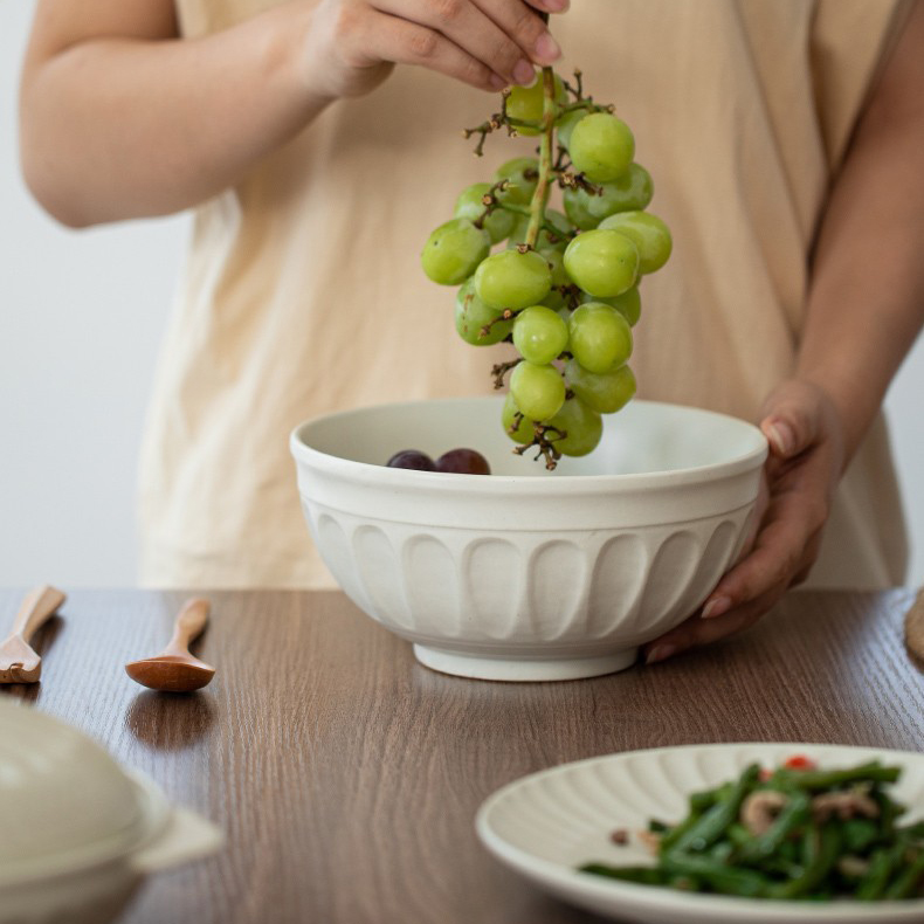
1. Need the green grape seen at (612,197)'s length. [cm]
4.2
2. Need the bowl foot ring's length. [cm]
9.9
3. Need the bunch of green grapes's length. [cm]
18.0
